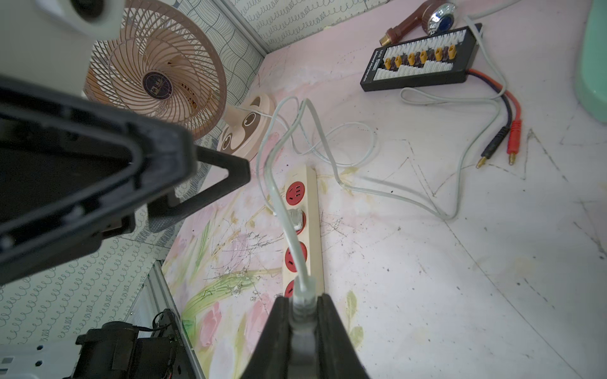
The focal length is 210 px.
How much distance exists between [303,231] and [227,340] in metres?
0.22

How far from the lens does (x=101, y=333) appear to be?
1.096 ft

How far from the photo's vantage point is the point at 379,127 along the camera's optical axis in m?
0.32

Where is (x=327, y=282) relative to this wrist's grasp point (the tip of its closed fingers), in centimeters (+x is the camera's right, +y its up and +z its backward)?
(3.4, -6.7, -17.9)

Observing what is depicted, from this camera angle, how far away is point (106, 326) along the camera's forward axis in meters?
0.35

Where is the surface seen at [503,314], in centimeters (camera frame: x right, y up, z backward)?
(16.3, -9.7, -17.0)

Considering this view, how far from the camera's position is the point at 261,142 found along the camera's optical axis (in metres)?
0.50

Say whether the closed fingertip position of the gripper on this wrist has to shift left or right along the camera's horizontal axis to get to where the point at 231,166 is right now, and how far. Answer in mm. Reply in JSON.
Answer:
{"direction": "left", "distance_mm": 48}

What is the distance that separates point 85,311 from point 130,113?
2.594 feet

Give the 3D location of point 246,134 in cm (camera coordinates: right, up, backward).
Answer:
(-13.2, 11.6, -52.1)

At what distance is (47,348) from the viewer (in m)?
0.52

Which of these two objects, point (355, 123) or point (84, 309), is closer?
point (355, 123)

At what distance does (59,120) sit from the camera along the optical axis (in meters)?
0.06

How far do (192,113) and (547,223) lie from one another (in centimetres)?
53.4

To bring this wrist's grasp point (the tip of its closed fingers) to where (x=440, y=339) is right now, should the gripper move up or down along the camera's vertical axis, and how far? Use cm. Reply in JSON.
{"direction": "down", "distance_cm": 7.7}

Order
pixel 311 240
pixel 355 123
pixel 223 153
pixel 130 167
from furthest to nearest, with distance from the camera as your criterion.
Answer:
pixel 355 123 → pixel 311 240 → pixel 223 153 → pixel 130 167

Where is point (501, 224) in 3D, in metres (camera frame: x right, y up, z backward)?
(0.181, -0.033, -0.191)

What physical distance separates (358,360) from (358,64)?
0.44 meters

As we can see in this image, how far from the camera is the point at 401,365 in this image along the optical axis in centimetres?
19.7

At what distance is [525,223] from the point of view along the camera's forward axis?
0.18 meters

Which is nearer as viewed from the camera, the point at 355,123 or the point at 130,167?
the point at 130,167

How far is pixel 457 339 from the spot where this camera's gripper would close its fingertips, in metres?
0.17

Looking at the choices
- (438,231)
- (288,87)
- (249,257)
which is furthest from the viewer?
(288,87)

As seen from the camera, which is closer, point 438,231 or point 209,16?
point 438,231

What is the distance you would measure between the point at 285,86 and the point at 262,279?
43.0 centimetres

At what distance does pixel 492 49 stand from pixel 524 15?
0.145 ft

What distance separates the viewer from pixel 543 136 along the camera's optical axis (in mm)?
195
